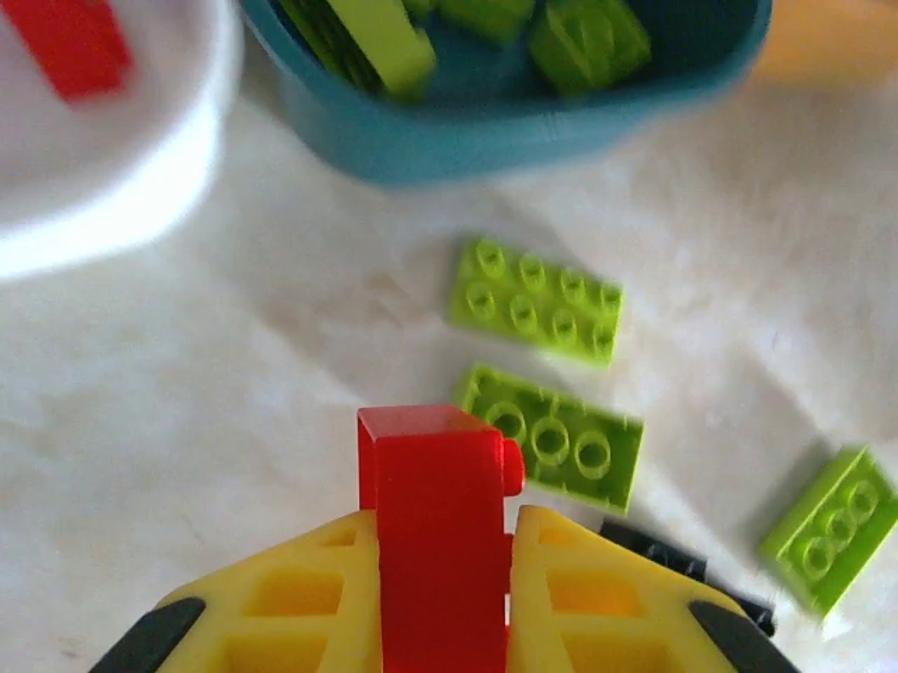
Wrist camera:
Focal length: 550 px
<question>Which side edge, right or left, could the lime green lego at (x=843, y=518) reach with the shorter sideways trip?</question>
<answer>right</answer>
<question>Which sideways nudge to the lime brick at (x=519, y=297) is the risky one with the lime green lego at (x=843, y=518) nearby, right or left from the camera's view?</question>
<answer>right</answer>
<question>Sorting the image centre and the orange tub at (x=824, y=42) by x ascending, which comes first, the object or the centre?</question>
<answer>the centre</answer>
